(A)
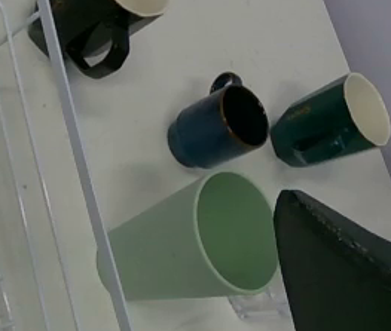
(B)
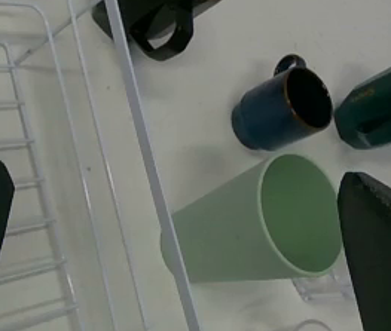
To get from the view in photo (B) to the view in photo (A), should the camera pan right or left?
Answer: Right
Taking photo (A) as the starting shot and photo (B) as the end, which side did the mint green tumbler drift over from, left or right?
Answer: Left
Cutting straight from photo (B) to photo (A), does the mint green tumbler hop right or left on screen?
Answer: Left
